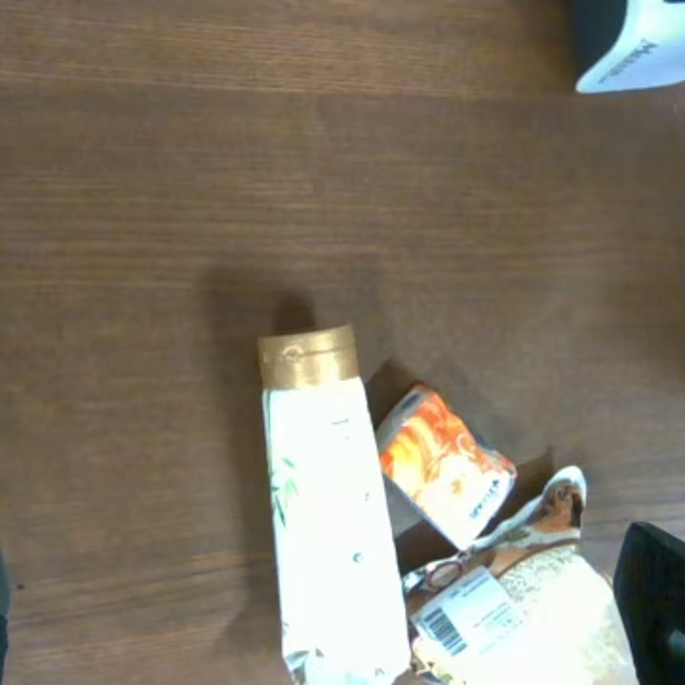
Suppose the small orange packet at [455, 476] and the gold cap at [307, 360] switched positions. On which side of the small orange packet at [455, 476] would the gold cap at [307, 360] then be, left or right? Format: JSON
Answer: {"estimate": "right"}
Scanning the image from left to right, would you reach the small orange packet at [455, 476] after or before the gripper? Format: JSON
Answer: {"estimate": "after"}
Measuring each object's horizontal distance from the right edge of the image, which is closer, the barcode at [438, 625] or the white scanner at [649, 44]? Format: JSON
Answer: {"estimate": "the white scanner"}
Would pulling the gold cap at [307, 360] toward the white scanner at [649, 44] mean dragging it to the right in the image? Format: JSON
Answer: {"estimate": "yes"}
